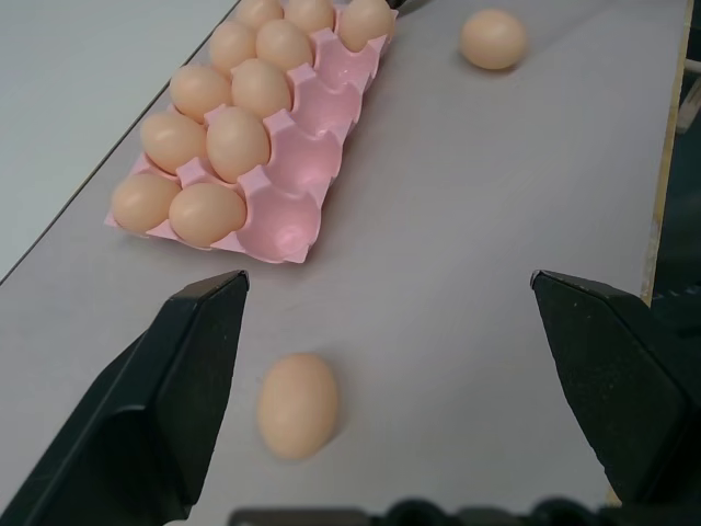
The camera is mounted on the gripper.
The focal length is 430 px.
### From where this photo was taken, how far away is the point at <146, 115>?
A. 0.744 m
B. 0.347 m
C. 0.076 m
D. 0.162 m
B

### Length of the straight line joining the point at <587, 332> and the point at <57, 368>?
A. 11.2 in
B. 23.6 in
A

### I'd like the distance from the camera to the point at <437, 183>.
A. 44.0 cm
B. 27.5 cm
B

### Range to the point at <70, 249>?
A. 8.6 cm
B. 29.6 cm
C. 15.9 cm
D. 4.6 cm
B

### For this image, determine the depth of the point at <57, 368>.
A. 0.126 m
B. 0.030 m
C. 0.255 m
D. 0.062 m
C

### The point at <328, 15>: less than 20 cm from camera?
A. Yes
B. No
B

